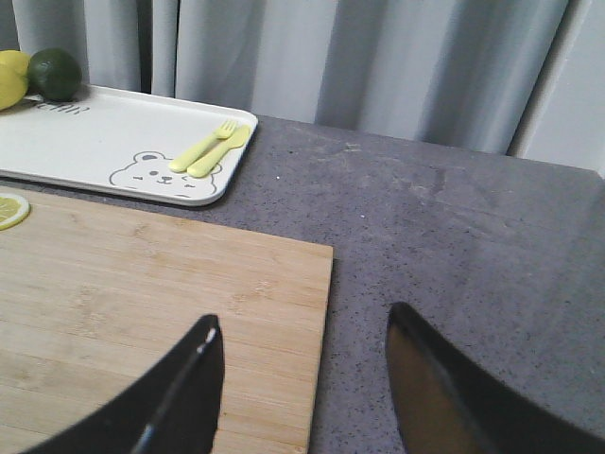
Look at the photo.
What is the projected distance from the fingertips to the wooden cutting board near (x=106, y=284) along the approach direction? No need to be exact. about 22 centimetres
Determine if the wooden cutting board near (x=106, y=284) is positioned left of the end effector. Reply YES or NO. YES
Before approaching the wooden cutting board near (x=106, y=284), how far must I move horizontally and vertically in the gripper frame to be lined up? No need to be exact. left by 15 centimetres, then down by 10 centimetres
